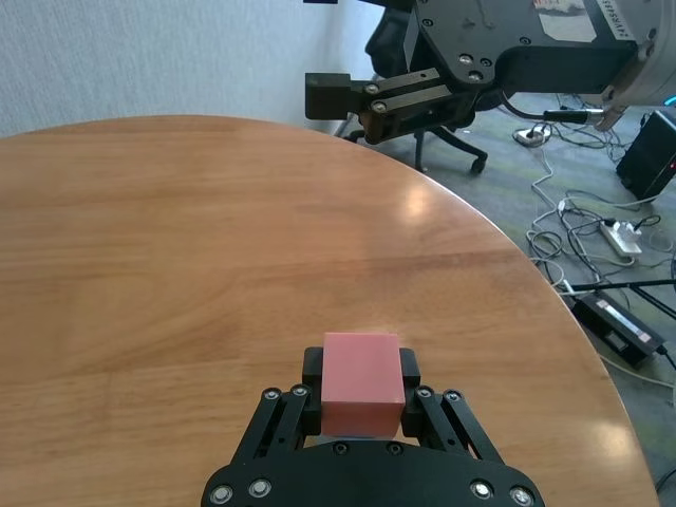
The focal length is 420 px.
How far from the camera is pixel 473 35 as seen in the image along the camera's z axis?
0.175 m

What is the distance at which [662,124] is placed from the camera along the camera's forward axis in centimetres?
157.1

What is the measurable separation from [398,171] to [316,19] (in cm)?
104.2

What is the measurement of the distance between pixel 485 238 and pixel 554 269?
44.48 inches

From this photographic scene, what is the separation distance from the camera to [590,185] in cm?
169.2

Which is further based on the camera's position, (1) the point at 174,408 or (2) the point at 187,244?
(2) the point at 187,244

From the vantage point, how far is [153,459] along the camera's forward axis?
0.209m

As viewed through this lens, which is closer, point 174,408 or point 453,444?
point 453,444

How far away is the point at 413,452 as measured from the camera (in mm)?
106

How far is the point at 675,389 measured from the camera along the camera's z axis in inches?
42.30

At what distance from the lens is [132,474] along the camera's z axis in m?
0.204

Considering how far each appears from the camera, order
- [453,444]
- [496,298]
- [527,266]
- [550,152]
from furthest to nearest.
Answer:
1. [550,152]
2. [527,266]
3. [496,298]
4. [453,444]

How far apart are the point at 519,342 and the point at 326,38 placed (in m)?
1.374

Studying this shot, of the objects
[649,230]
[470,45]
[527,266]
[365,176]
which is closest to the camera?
[470,45]

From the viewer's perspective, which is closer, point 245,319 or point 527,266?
point 245,319

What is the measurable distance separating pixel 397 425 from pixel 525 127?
84.83 inches

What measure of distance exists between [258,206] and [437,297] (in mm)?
167

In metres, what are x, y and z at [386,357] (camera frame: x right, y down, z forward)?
(0.020, 0.038, 0.158)

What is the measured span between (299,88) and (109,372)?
1.183 metres

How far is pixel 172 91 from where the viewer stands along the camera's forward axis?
68.0cm

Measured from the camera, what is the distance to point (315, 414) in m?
0.142

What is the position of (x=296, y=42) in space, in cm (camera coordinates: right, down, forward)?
(-10.2, -59.5, 114.0)

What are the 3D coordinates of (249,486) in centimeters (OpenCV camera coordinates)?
(-2.0, 5.4, 9.8)
